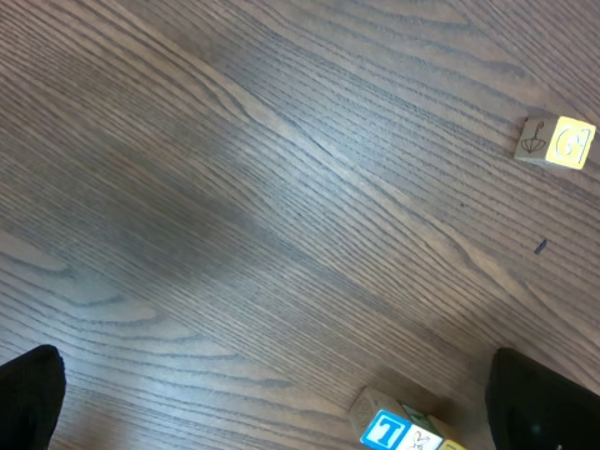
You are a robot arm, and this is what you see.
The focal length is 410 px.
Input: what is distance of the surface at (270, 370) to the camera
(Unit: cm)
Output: roughly 30.8 cm
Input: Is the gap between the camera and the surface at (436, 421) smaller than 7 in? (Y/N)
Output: N
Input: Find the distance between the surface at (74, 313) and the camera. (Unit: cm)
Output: roughly 27.0 cm
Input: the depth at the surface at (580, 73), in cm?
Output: roughly 31.2 cm
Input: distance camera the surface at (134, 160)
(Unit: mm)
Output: roughly 259 mm
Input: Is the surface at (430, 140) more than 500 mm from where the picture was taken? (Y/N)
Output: N
